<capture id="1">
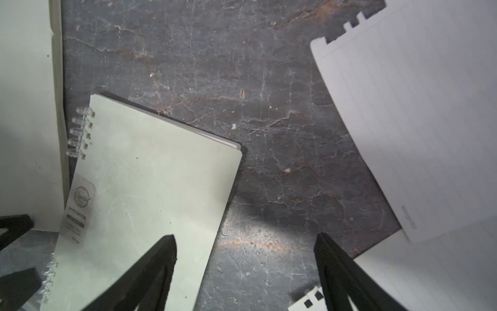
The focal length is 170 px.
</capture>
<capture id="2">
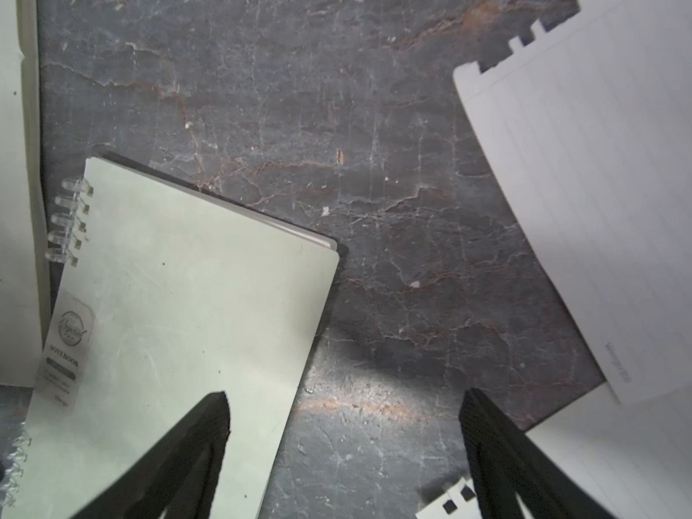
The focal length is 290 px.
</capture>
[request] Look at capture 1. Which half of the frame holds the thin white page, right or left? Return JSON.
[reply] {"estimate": "right"}
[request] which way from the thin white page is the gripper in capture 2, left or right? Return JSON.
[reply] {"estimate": "left"}
